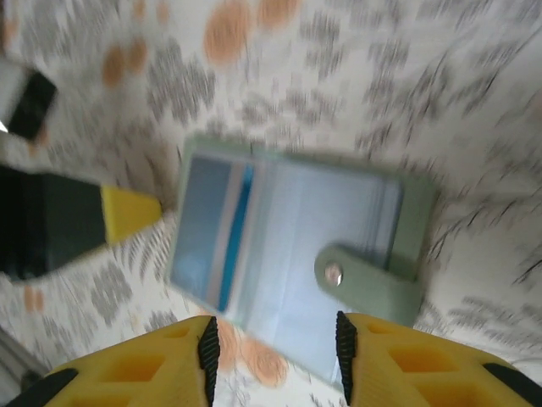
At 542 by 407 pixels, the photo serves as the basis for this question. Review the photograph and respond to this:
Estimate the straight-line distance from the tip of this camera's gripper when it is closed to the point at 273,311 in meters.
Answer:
0.084

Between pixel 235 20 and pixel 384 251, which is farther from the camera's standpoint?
pixel 235 20

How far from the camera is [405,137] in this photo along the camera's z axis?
0.140 metres

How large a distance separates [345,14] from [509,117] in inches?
3.47

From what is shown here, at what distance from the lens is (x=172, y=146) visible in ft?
0.791

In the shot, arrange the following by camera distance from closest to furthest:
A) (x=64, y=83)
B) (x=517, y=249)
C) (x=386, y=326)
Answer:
(x=386, y=326), (x=517, y=249), (x=64, y=83)

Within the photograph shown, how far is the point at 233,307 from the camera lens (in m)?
0.188

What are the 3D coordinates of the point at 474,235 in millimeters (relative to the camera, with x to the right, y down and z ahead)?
(76, 12, 124)

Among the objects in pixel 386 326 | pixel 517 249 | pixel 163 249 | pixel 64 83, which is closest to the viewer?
pixel 386 326

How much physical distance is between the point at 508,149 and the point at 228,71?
15.7 centimetres

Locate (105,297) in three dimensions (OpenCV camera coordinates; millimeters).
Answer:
(-154, 86, 301)

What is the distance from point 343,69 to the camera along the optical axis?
0.519 ft

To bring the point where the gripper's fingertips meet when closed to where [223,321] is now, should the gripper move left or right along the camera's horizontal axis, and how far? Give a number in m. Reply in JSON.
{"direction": "left", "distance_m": 0.032}

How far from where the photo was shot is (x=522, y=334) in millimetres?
115

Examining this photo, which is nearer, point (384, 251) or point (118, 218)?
point (384, 251)

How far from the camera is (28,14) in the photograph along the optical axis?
44.5 centimetres

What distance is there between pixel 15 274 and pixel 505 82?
9.85 inches

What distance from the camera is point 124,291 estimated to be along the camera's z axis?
280mm

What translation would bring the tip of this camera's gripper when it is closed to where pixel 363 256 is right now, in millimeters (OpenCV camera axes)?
(37, -13, 47)

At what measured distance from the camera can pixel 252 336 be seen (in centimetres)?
18.4

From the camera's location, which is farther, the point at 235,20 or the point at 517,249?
the point at 235,20

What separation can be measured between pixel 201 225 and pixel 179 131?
0.076m

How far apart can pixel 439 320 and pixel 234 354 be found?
0.402 feet

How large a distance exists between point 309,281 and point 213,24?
0.174m

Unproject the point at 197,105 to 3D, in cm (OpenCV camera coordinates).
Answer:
(-5.1, -6.6, 22.4)

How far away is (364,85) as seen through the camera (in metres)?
0.152

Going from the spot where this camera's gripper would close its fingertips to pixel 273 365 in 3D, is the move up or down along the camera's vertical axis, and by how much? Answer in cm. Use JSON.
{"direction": "down", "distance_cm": 5.4}
